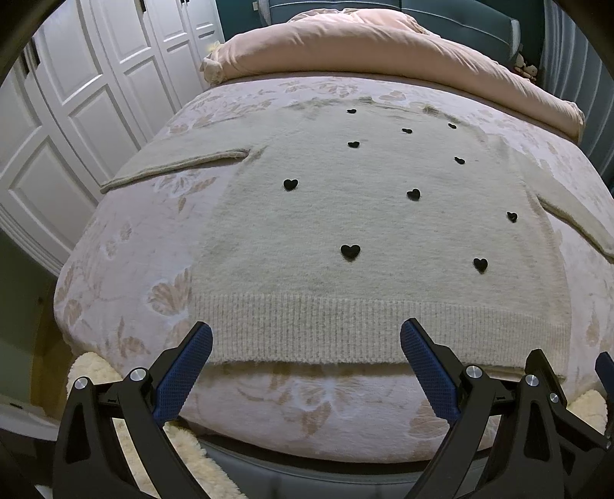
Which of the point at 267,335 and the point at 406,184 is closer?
the point at 267,335

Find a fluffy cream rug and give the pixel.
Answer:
(96, 368)

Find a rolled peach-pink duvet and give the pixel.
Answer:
[383,50]

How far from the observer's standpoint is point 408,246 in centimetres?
24.8

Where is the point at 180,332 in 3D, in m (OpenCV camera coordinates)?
(-0.137, 0.082, 0.219)

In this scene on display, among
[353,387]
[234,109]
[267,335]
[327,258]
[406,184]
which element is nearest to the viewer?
[353,387]

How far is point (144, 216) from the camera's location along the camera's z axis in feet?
1.036

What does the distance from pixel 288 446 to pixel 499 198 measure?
441mm

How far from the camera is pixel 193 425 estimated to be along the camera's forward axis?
183 millimetres

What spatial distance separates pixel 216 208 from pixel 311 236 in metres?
0.145

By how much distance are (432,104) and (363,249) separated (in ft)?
1.708

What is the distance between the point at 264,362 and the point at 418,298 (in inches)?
6.38

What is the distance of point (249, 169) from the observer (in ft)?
1.146

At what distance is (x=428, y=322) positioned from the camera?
202 mm

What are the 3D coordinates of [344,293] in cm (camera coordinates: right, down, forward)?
(3.7, 3.6, 23.3)

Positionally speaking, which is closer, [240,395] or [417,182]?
[240,395]

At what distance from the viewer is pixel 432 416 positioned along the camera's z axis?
0.525ft

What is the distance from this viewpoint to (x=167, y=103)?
1024 mm

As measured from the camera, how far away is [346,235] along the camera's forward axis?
267 mm
